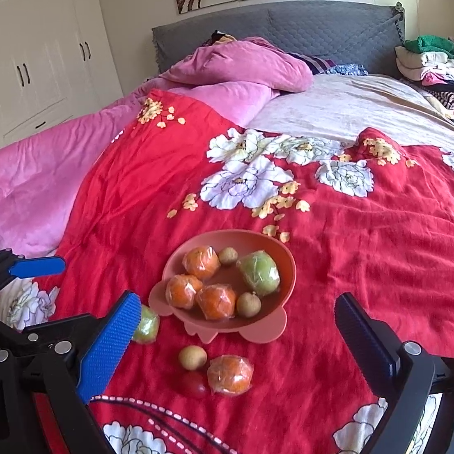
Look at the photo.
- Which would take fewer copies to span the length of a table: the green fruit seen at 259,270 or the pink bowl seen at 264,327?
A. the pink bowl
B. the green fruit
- A.
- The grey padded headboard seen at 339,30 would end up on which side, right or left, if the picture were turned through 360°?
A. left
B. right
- B.
